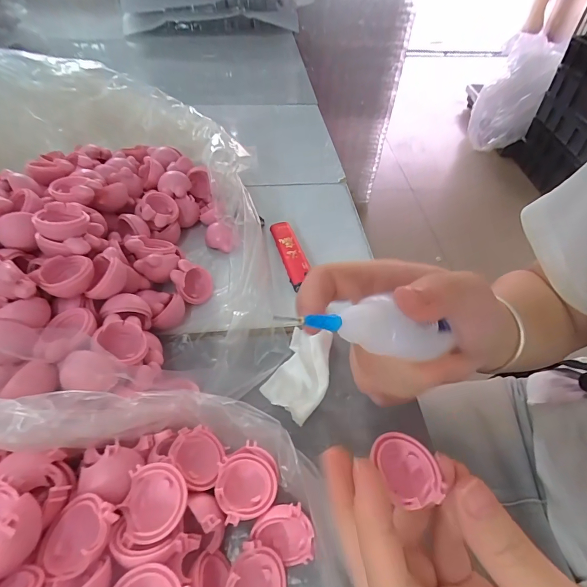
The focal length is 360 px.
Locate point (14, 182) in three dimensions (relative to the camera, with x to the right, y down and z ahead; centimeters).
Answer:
(-20.3, -8.1, 26.0)

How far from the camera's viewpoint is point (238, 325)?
0.26 metres

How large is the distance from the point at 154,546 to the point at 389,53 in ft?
5.34

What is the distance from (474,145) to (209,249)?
2.40 m

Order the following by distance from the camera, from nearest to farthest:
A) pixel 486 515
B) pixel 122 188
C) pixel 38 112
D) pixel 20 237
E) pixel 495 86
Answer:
pixel 486 515 → pixel 20 237 → pixel 122 188 → pixel 38 112 → pixel 495 86

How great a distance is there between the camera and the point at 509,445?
35.2 cm

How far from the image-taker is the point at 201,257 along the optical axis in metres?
0.31

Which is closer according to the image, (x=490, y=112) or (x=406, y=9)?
(x=406, y=9)

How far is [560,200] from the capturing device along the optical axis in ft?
0.99

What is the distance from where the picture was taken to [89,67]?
387 millimetres

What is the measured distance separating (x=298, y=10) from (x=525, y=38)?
68.43 inches

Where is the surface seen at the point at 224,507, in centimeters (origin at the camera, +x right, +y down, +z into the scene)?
(-3.2, 10.0, 16.7)

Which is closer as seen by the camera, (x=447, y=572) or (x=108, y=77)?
(x=447, y=572)

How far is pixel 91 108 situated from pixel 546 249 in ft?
1.52

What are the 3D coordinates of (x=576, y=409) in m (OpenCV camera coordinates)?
(0.265, 0.109, 0.334)

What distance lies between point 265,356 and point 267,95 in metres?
0.94

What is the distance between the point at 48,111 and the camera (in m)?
0.35

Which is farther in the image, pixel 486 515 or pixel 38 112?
pixel 38 112

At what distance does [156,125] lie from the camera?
1.252ft

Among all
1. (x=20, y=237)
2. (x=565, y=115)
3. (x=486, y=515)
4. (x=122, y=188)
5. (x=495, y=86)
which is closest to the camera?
(x=486, y=515)

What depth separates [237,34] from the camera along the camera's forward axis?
0.87 metres

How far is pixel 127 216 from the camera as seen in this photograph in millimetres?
271

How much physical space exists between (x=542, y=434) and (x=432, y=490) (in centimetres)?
25.8
